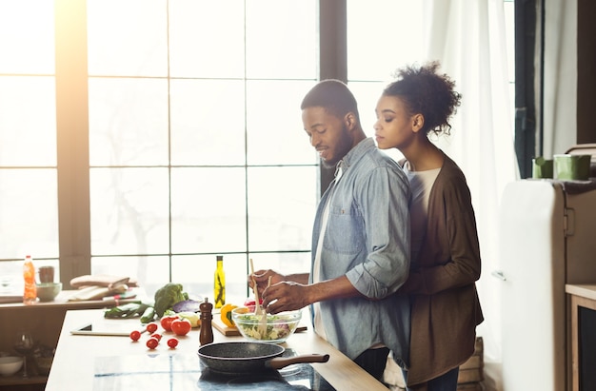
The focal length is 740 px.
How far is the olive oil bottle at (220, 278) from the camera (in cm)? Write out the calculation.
Edges: (219, 255), (219, 308)
True size: about 20.5 cm
Size in the image = 308 - 255 = 53 px
Distance = focal length * true size / size in the image = 740 * 20.5 / 53 = 286.2 cm
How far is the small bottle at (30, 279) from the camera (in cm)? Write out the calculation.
Edges: (29, 255), (29, 303)
True size: about 21.0 cm
Size in the image = 303 - 255 = 48 px
Distance = focal length * true size / size in the image = 740 * 21.0 / 48 = 323.8 cm
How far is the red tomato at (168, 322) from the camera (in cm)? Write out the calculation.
Edges: (161, 318), (178, 318)
True size: about 5.7 cm
Size in the image = 178 - 161 = 17 px
Distance = focal length * true size / size in the image = 740 * 5.7 / 17 = 248.1 cm
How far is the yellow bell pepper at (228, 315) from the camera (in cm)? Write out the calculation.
Edges: (229, 303), (229, 327)
True size: about 8.1 cm
Size in the image = 327 - 303 = 24 px
Distance = focal length * true size / size in the image = 740 * 8.1 / 24 = 249.8 cm
